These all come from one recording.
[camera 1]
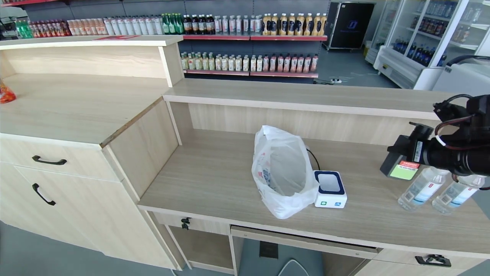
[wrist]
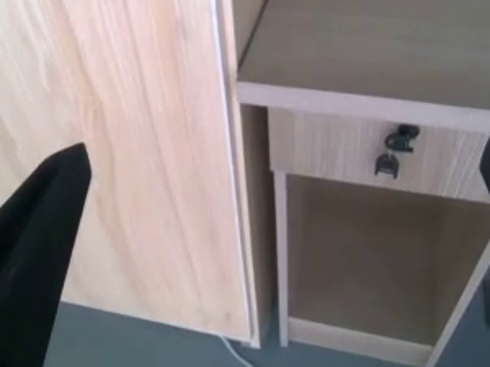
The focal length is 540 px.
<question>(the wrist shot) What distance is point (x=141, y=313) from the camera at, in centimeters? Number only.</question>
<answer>105.8</answer>
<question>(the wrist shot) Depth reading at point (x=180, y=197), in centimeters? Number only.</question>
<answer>71.1</answer>
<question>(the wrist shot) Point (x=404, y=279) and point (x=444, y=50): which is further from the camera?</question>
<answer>point (x=404, y=279)</answer>
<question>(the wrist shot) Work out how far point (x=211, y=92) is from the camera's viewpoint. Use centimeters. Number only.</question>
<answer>55.0</answer>
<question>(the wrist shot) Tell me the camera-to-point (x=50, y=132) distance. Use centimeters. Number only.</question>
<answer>67.3</answer>
